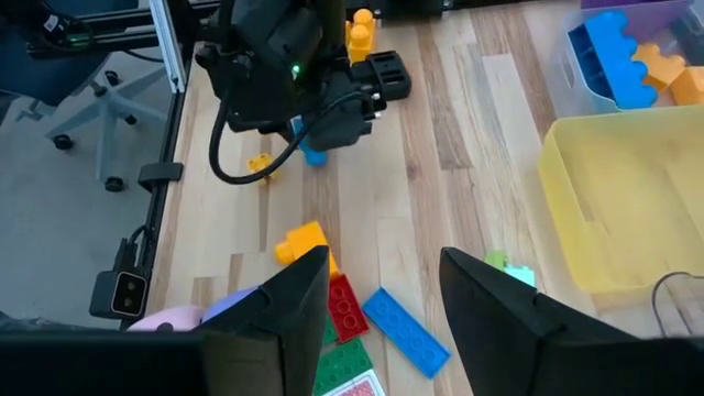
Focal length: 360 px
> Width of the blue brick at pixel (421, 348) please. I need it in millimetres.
31 mm
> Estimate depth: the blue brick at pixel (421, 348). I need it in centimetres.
35.6 cm
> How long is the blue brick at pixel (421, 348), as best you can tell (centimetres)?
9.5 cm
